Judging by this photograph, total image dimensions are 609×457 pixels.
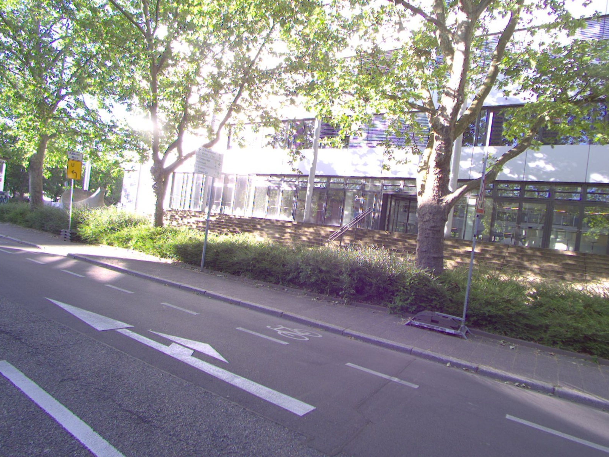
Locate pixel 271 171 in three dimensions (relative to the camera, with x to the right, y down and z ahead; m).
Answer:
(-2.35, -3.88, 27.06)

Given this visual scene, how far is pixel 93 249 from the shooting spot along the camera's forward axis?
544 inches

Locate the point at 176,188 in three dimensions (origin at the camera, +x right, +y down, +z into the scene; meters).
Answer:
(-11.33, -3.39, 33.79)

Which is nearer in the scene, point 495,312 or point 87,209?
point 495,312

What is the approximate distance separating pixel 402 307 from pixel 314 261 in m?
2.56

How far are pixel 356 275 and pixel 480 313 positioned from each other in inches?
109

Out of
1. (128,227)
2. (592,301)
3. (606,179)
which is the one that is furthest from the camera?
(606,179)

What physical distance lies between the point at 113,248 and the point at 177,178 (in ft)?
67.5

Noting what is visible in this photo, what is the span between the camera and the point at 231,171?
29.2 meters

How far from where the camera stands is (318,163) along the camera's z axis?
24835 millimetres

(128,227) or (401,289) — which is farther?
(128,227)

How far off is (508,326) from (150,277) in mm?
8388

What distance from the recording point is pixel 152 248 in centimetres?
1303

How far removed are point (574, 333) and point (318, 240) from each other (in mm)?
12081

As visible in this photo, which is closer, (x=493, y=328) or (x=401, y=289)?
(x=493, y=328)

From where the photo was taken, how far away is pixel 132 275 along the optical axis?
1019cm

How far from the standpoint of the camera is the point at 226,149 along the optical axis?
29876mm

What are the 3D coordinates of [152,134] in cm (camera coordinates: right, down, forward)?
(-670, -397, 1686)

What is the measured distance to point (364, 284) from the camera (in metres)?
8.95

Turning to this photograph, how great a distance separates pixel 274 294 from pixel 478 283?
4826 mm

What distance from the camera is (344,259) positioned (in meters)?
9.30

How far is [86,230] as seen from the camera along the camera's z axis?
15060 millimetres

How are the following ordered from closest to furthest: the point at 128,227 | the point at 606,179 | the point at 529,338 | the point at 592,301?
1. the point at 529,338
2. the point at 592,301
3. the point at 128,227
4. the point at 606,179
